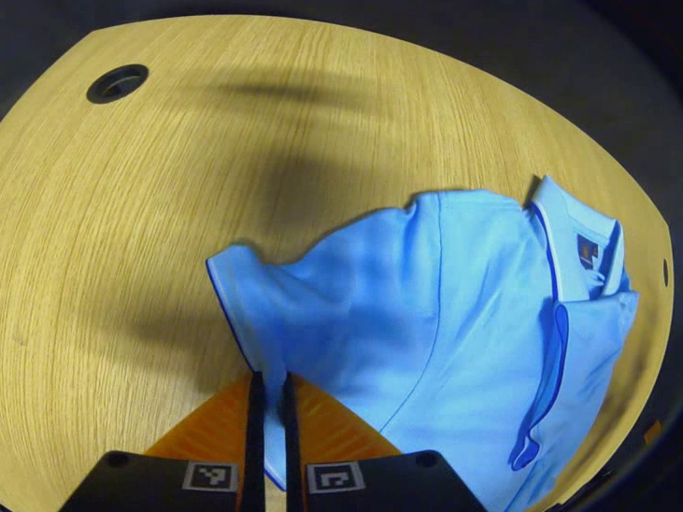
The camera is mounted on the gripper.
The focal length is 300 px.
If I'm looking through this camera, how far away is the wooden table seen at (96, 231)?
The depth is 5.3 inches.
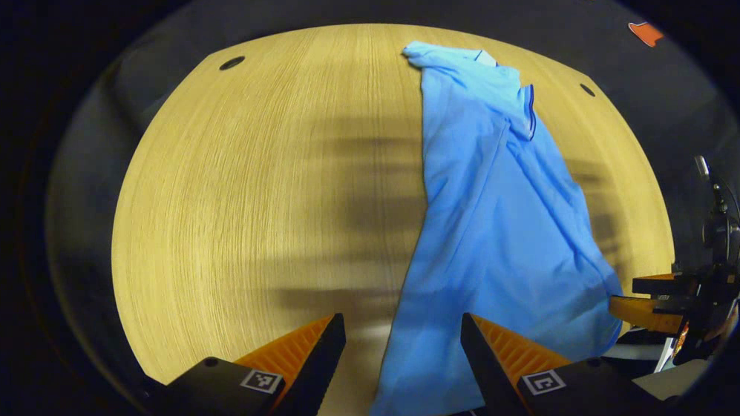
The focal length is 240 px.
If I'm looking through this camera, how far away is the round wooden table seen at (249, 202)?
The depth is 8.6 inches.
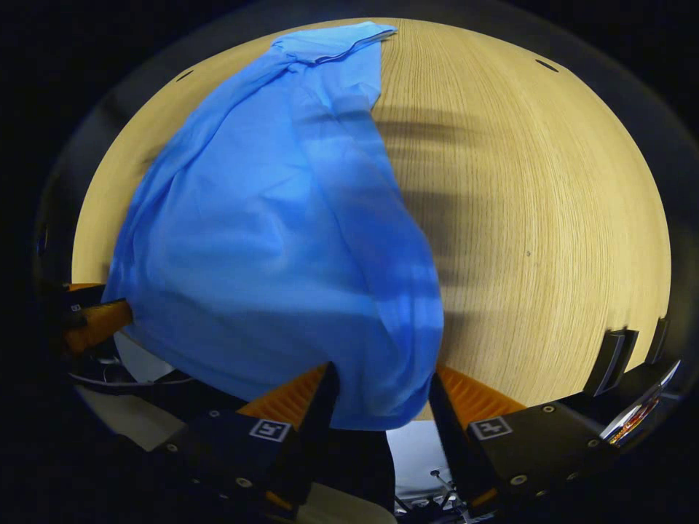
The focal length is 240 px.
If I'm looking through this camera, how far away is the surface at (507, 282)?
The depth is 4.7 inches.
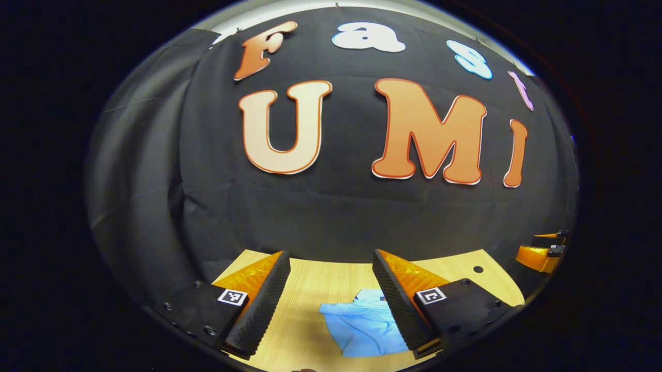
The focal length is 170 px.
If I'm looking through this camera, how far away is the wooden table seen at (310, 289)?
The depth is 19.5 inches.
